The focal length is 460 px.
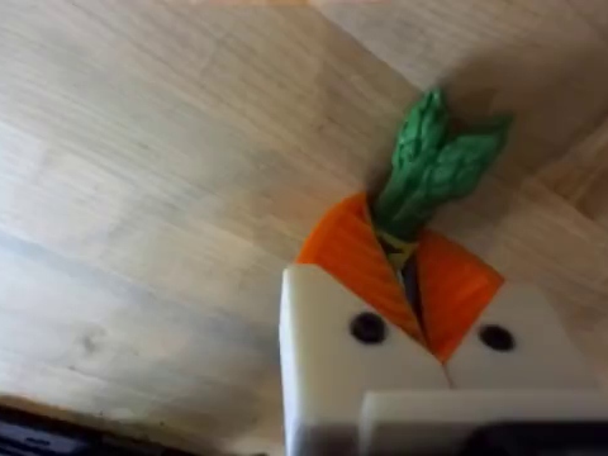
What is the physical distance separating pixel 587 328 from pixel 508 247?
0.07 m

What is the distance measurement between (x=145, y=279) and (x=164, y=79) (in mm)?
91

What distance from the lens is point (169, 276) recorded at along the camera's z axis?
0.20 metres

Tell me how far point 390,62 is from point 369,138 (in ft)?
0.09

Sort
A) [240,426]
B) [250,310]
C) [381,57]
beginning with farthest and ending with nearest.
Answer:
[240,426] > [250,310] > [381,57]

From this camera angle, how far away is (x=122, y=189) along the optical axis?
17.6cm

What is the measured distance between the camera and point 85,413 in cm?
25.3

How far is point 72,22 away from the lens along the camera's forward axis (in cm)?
14.1

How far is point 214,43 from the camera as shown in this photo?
0.490ft

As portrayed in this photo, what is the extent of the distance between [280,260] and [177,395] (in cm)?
11.0

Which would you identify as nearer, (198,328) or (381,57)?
(381,57)

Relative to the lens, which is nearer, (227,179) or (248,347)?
(227,179)

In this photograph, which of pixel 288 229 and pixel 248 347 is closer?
pixel 288 229

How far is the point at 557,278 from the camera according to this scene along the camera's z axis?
0.726 feet

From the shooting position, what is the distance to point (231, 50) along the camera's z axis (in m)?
0.15

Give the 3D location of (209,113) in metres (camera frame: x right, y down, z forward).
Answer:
(-0.034, -0.041, 0.162)

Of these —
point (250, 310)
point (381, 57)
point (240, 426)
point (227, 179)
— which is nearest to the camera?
point (381, 57)

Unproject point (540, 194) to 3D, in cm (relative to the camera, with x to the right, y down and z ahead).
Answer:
(9.4, -1.3, 19.4)

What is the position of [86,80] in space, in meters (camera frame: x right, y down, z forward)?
(-0.074, -0.050, 0.151)

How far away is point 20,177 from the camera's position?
16.8 centimetres

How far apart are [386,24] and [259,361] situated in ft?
0.55

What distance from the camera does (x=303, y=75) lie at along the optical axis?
0.16 meters

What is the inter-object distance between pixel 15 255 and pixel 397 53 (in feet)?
0.56
